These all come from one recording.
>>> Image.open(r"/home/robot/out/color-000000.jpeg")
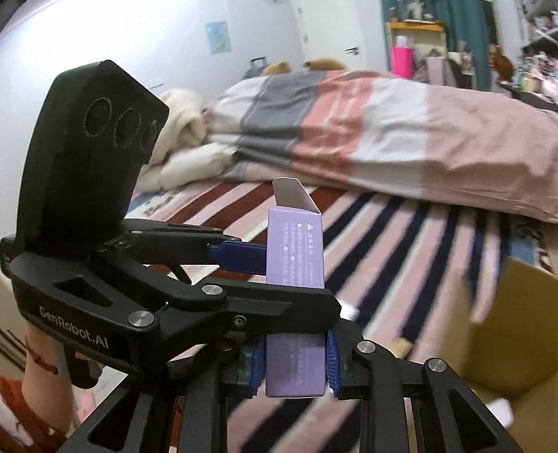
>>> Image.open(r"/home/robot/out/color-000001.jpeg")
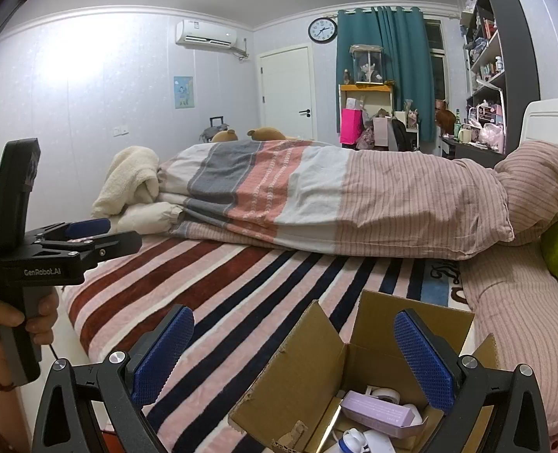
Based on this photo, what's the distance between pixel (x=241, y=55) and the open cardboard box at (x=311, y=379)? Approximately 3.796 metres.
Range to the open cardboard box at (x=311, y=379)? I'd estimate 0.194 metres.
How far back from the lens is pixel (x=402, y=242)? The camera is 0.480 metres from pixel (x=402, y=242).
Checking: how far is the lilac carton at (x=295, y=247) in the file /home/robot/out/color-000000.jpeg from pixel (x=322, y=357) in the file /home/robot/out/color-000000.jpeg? It's about 0.051 metres.
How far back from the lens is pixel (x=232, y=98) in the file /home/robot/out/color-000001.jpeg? Close to 2.951 metres.
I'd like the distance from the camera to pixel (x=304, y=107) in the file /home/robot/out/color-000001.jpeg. 3.028 metres from the camera.
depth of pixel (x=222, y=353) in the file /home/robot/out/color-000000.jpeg 0.068 metres or so.
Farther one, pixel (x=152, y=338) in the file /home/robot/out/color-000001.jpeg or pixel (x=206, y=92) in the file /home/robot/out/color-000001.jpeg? Pixel (x=206, y=92) in the file /home/robot/out/color-000001.jpeg is the more distant one.
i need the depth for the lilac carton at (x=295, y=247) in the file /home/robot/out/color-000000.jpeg 0.110 metres.
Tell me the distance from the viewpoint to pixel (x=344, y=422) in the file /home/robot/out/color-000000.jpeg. Pixel (x=344, y=422) in the file /home/robot/out/color-000000.jpeg sits about 0.189 metres away.
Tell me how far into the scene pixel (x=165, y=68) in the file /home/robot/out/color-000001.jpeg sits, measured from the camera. Its depth is about 2.026 metres.
